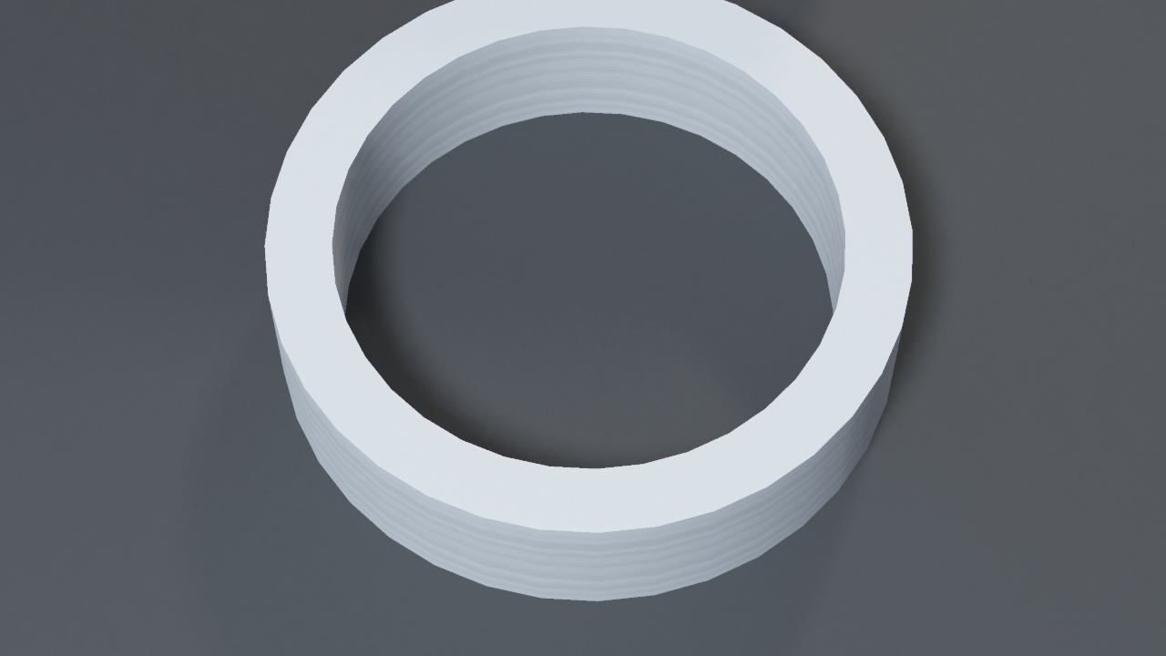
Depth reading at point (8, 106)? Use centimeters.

45.4 centimetres.

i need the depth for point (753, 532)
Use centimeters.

40.6 centimetres.

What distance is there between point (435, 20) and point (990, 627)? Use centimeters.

12.5 centimetres.

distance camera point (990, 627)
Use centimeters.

40.9 centimetres.

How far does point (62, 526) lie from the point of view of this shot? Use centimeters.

41.7 centimetres.

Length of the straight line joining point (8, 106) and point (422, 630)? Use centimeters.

11.5 centimetres.

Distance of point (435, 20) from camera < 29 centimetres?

No.

